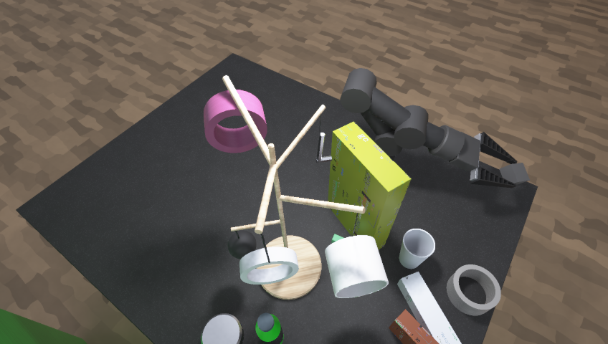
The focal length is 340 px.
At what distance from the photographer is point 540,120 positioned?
211.4cm

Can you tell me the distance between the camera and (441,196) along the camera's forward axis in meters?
0.923

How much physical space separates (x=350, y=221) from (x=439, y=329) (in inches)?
11.39

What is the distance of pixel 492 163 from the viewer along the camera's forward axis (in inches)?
75.37

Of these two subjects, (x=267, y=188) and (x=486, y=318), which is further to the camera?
(x=486, y=318)

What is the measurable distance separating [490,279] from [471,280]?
2.12 inches

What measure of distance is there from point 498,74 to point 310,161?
2061 millimetres

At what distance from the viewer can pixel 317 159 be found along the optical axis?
1.960 feet

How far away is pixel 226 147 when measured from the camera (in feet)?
1.939

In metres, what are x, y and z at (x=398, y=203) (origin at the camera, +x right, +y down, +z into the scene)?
(0.187, 0.062, 0.664)

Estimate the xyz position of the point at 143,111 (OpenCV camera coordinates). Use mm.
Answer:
(-1074, -404, 2237)

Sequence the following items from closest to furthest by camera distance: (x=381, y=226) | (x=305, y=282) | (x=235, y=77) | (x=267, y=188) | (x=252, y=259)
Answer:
(x=267, y=188) < (x=252, y=259) < (x=381, y=226) < (x=305, y=282) < (x=235, y=77)

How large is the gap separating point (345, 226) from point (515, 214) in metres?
0.454

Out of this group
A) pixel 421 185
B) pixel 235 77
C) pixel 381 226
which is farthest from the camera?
pixel 235 77

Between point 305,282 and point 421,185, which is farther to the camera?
point 421,185

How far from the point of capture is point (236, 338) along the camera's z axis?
68.8 cm

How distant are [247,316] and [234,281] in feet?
0.288

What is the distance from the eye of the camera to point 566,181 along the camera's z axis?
6.005 feet

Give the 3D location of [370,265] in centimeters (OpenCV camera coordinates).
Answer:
(10.5, 14.8, 52.9)

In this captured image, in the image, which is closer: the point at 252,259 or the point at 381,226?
the point at 252,259

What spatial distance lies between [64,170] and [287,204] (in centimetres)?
170.3

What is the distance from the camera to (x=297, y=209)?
0.908 meters

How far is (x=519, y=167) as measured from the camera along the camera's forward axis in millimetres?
812
